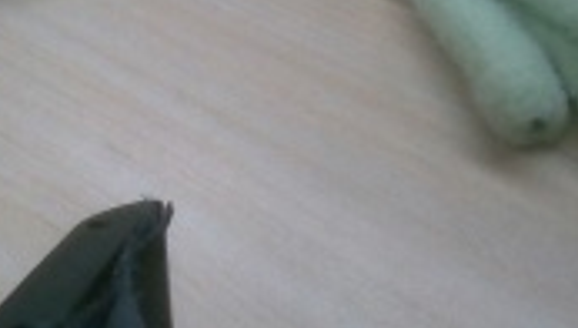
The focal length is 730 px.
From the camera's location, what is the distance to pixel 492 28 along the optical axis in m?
0.153

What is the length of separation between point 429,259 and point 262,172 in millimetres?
39

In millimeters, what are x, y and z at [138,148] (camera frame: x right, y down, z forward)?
(-32, -3, 159)

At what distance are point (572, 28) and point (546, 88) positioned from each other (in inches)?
0.50

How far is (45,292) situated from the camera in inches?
2.83

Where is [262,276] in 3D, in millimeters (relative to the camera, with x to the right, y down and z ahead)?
(-5, 22, 139)

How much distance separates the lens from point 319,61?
0.546 feet

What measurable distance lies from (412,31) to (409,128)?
0.090 ft

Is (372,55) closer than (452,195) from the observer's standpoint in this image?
No

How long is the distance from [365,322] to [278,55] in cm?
6.7

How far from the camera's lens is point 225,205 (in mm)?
149

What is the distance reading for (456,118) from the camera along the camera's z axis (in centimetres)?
15.4

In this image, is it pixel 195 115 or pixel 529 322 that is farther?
pixel 195 115

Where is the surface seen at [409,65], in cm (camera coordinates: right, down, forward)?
(2.7, -2.2, 16.3)

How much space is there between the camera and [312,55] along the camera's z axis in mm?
168

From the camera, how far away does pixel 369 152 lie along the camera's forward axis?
152mm

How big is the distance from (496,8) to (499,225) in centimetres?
4.8

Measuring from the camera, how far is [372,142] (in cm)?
15.3

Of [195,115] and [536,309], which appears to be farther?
[195,115]

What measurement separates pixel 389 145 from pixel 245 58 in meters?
0.041

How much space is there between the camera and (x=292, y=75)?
0.165 m
